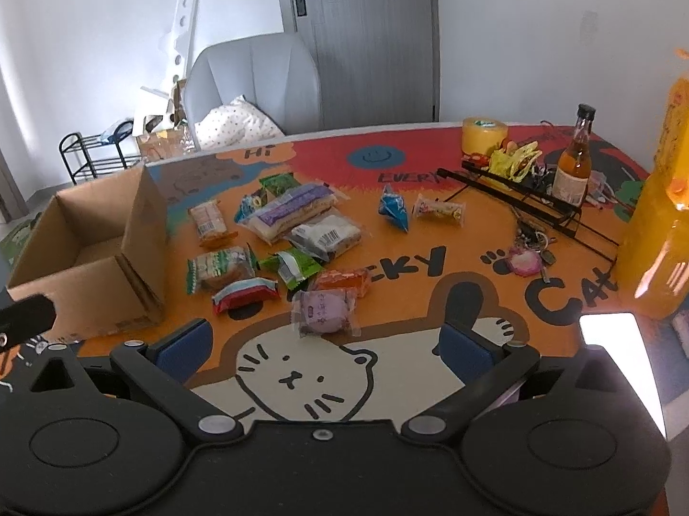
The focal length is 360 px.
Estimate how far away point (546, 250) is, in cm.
35.6
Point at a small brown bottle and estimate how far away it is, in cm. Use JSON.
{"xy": [574, 160], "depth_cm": 38.2}
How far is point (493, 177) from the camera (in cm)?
46.6
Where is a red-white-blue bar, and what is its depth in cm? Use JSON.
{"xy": [246, 294], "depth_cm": 34.5}
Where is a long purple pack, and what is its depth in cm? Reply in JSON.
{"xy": [294, 210], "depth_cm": 42.1}
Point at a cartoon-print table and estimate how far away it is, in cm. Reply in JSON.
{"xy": [409, 265], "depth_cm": 37.4}
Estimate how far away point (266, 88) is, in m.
1.140
